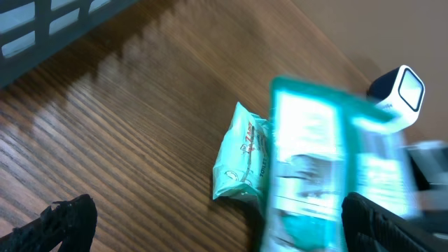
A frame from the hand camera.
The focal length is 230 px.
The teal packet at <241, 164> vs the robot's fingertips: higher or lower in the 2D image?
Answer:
Higher.
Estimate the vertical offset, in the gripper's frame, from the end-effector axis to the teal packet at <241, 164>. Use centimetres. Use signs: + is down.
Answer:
5.3
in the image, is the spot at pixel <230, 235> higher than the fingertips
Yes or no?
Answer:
No.
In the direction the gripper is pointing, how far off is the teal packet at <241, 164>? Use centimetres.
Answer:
10.4
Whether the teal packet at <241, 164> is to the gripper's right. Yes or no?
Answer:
Yes.
